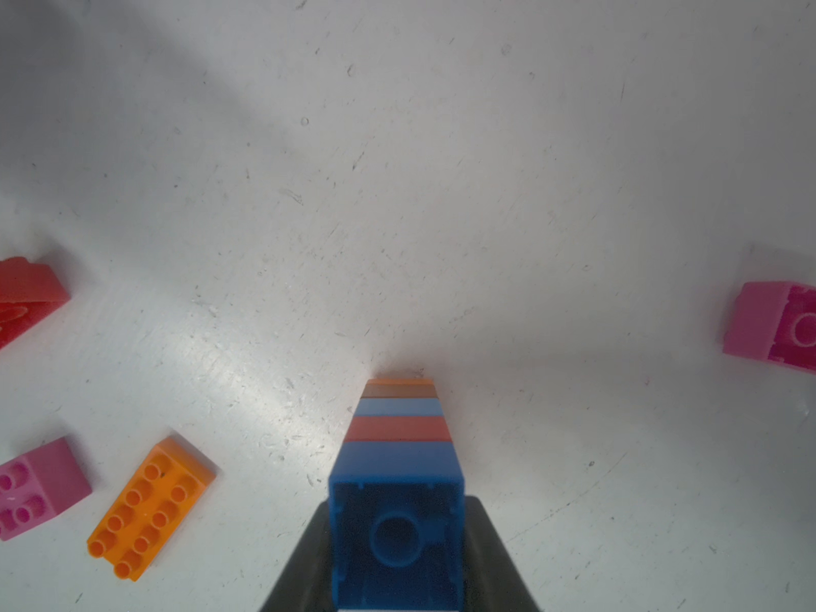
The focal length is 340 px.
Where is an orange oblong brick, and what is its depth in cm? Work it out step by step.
Position in the image: (170, 481)
Edge pixels: (109, 562), (190, 454)
Size in pixels = √((190 − 109)² + (562 − 454)²) = 135 px
Physical size ≈ 6.0 cm
Depth = focal length × physical size / size in pixels = 340 × 6.0 / 135 = 15.1 cm
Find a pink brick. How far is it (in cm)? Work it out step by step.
Position in the image: (24, 491)
Edge pixels: (12, 460), (43, 522)
Size in pixels = √((43 − 12)² + (522 − 460)²) = 69 px
Physical size ≈ 2.9 cm
Depth = focal length × physical size / size in pixels = 340 × 2.9 / 69 = 14.3 cm
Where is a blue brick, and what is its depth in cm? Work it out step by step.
Position in the image: (394, 483)
Edge pixels: (330, 526), (463, 526)
Size in pixels = 463 − 330 = 133 px
Physical size ≈ 2.9 cm
Depth = focal length × physical size / size in pixels = 340 × 2.9 / 133 = 7.4 cm
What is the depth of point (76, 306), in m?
0.159
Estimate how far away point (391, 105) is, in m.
0.145
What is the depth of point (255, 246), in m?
0.154
